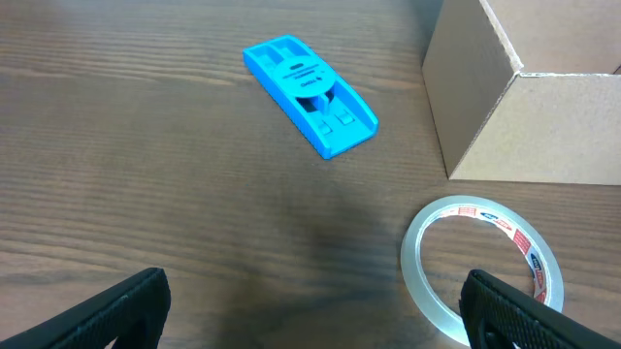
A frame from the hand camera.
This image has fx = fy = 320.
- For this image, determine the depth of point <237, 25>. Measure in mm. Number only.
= 356
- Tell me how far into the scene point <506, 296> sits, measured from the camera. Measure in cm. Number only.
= 7.6
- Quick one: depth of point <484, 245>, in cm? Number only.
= 20.9
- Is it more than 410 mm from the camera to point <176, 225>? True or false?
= false
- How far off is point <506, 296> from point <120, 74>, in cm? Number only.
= 35.4
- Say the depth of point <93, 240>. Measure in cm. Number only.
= 20.8
